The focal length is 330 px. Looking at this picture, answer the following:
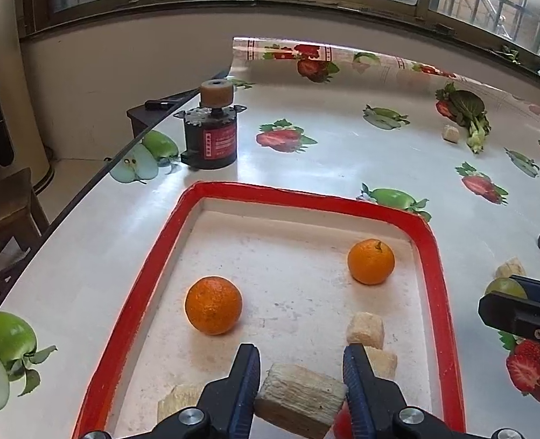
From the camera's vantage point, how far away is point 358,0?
1126 millimetres

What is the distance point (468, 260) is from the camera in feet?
0.880

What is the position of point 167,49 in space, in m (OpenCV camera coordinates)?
(-0.465, -0.772, 1.304)

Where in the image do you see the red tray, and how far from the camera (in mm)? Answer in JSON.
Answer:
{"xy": [440, 291], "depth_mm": 209}

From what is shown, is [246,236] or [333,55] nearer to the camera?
[246,236]

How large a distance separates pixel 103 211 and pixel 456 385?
308mm

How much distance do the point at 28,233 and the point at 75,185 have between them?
913 millimetres

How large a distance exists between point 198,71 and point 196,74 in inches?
0.76

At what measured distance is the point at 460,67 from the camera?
3.542 feet

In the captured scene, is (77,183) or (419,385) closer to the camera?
(419,385)

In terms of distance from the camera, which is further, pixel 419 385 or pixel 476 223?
pixel 476 223

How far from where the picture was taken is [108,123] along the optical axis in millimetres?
1596

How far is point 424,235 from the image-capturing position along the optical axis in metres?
0.255

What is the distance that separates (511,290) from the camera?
0.471 feet

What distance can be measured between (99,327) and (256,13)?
131.4 centimetres

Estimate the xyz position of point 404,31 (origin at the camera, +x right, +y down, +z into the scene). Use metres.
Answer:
(0.493, -0.754, 1.069)

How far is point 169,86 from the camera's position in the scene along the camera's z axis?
4.672 feet

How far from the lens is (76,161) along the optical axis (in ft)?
5.880
